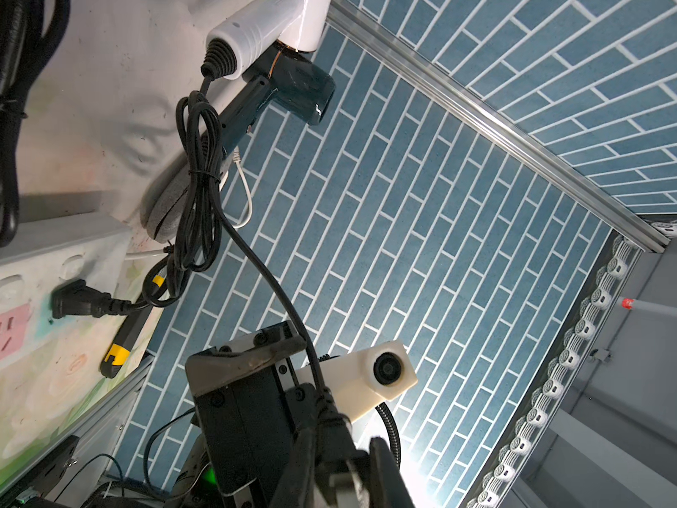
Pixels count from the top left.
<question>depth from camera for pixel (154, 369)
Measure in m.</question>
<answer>0.577 meters</answer>
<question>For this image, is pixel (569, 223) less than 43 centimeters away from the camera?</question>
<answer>nope</answer>
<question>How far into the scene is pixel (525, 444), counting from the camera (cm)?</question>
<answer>68.1 centimeters</answer>
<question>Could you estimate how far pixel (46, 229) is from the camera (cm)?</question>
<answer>17.7 centimeters</answer>
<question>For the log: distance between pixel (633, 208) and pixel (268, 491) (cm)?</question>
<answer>97.2 centimeters</answer>
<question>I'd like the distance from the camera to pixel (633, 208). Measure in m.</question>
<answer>0.711 meters</answer>
